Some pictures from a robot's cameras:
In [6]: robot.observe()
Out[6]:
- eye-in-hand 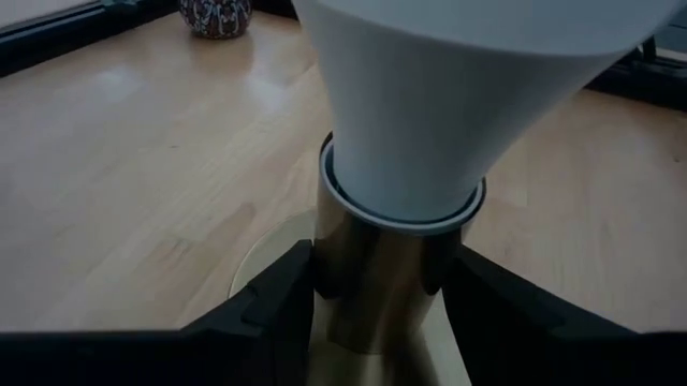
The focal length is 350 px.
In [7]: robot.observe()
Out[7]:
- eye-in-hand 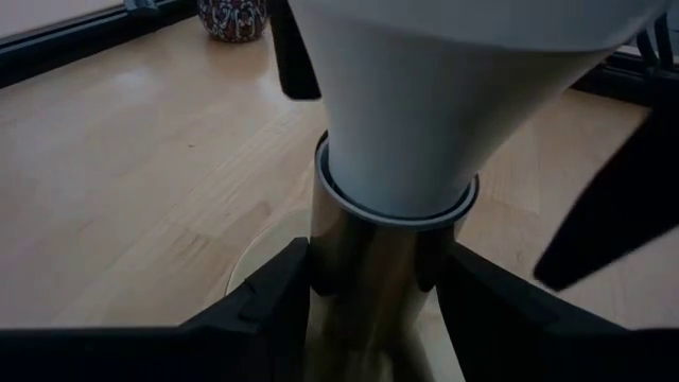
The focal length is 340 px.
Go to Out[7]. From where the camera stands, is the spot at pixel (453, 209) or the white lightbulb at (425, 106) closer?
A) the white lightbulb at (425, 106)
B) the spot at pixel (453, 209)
A
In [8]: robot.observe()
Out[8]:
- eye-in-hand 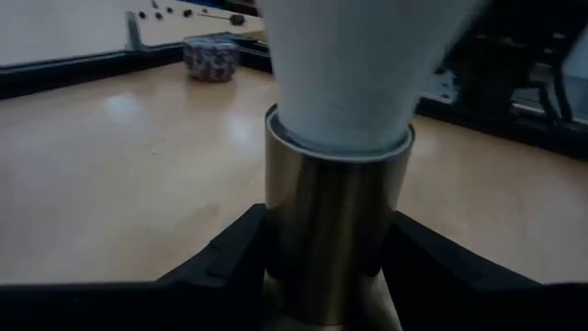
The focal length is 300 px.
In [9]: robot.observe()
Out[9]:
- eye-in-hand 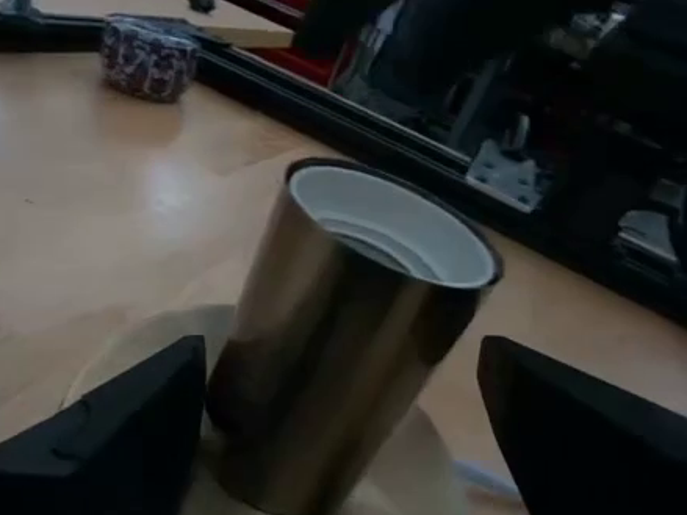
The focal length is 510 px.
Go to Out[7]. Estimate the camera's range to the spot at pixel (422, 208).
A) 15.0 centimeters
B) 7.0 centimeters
B
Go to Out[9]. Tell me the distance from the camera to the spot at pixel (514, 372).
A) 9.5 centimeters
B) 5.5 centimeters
A
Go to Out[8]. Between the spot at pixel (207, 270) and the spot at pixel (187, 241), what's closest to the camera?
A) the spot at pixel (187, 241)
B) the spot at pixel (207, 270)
B
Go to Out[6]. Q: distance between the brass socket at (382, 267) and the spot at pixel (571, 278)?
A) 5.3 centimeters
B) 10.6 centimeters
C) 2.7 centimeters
B
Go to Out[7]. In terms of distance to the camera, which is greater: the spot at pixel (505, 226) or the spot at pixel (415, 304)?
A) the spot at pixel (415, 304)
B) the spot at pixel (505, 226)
B
